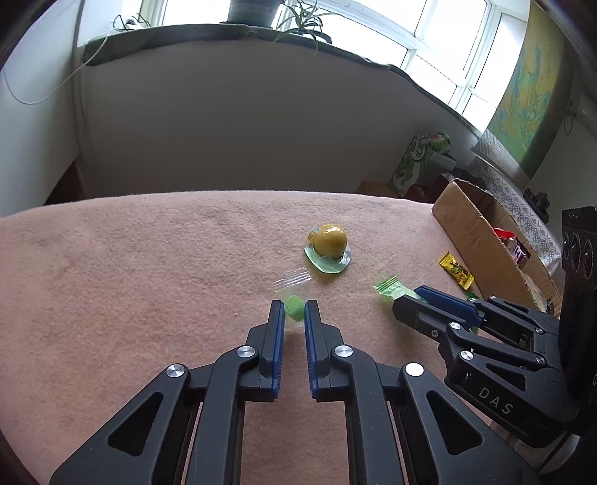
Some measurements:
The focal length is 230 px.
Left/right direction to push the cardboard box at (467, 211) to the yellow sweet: left.
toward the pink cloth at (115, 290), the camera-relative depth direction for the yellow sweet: closer
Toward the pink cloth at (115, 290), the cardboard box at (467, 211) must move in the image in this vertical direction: down.
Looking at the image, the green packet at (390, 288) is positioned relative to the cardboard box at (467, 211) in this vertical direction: down.
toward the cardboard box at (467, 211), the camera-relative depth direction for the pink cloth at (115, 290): farther
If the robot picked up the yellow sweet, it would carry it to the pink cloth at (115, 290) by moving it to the left in the frame.
